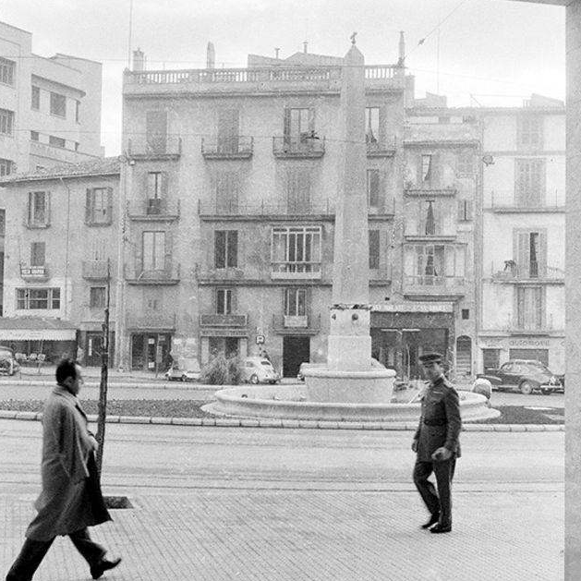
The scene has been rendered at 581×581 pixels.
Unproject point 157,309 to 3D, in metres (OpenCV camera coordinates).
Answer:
(-6.67, 0.97, 44.91)

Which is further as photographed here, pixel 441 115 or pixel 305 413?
pixel 441 115

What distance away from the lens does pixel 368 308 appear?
64.6ft

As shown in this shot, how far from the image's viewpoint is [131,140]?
150 ft

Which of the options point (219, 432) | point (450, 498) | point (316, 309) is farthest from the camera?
point (316, 309)

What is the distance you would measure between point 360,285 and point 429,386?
11.1 meters

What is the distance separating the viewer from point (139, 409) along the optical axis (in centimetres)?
2083

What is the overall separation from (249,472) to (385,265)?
108ft

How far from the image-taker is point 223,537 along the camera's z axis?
313 inches

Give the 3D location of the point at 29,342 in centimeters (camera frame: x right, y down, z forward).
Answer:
(-1265, 250, 4329)

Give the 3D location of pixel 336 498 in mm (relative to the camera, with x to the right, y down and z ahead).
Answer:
(521, 2345, 10137)

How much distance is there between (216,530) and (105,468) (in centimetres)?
432

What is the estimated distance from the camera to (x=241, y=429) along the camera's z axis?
17662 millimetres

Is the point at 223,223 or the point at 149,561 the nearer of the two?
the point at 149,561

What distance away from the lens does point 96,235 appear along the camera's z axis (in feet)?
152

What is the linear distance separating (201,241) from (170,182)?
350cm

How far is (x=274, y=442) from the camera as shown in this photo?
50.7ft

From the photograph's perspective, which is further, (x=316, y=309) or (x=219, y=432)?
(x=316, y=309)

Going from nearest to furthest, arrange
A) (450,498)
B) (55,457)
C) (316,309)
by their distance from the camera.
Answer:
(55,457) → (450,498) → (316,309)

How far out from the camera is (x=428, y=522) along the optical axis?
28.3ft

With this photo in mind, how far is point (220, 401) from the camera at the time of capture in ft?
69.0

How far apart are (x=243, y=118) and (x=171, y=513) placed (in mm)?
38187

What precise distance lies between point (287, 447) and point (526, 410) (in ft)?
34.9
